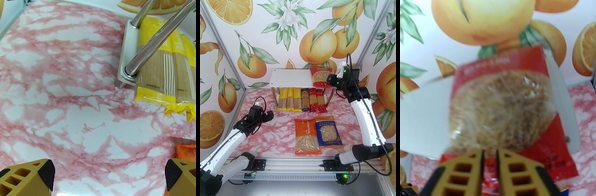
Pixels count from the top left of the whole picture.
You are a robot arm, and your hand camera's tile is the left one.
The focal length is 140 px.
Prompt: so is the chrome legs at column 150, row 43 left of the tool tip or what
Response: no

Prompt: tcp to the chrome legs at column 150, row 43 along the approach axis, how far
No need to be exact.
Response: 13 centimetres

